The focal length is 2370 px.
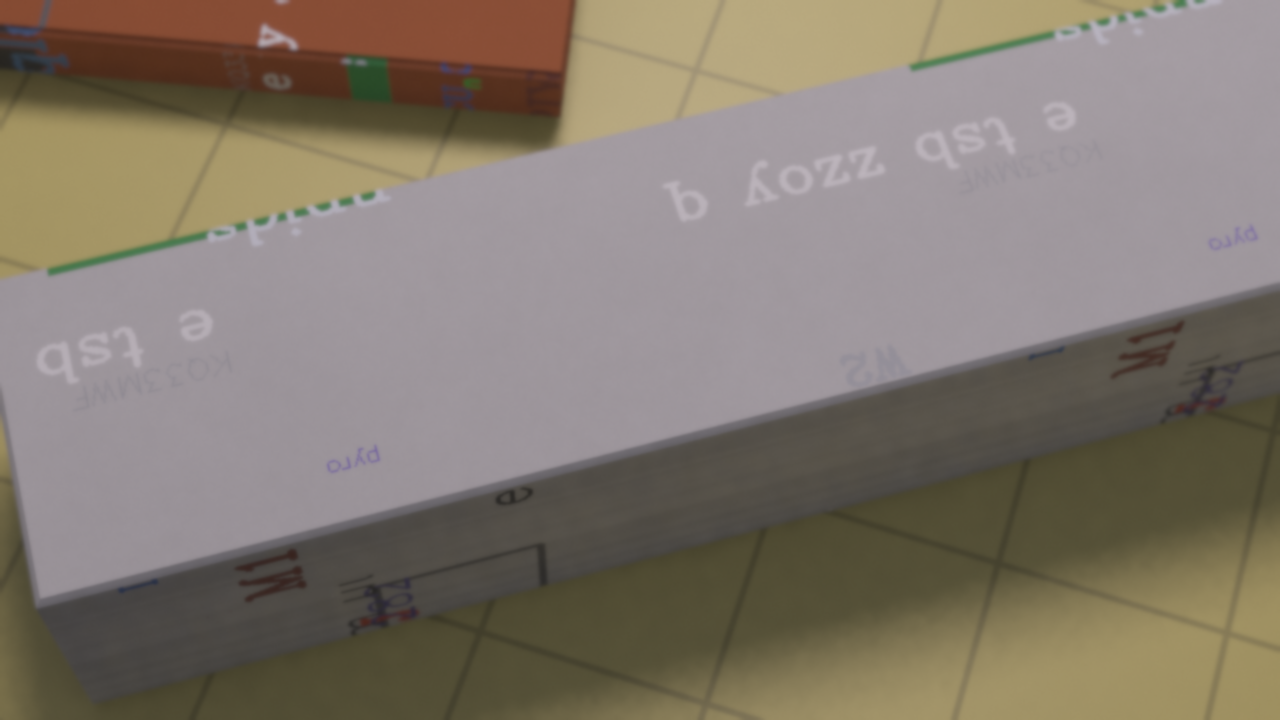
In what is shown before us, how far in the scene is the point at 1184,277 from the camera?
0.308 meters

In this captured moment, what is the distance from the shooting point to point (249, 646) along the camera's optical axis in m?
0.315

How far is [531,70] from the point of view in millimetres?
352

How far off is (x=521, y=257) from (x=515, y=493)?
1.28 inches

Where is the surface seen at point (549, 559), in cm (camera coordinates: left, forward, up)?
(1.2, 31.8, -2.7)

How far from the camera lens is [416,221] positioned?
1.019ft

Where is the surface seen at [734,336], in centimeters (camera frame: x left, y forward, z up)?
(-1.2, 30.3, 0.3)

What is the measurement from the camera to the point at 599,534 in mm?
316

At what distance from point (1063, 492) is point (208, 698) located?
0.401ft

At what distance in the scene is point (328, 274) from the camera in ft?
1.007

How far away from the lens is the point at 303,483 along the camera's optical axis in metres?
0.293

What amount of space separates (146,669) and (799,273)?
0.101 meters

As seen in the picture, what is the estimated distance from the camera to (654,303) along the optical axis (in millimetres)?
305

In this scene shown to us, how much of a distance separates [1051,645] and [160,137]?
0.501 ft

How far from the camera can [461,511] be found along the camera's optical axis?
0.973 feet

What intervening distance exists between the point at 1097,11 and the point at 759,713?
128mm

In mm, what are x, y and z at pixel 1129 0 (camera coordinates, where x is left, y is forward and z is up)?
(-77, 373, 57)

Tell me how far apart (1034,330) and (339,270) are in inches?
3.55
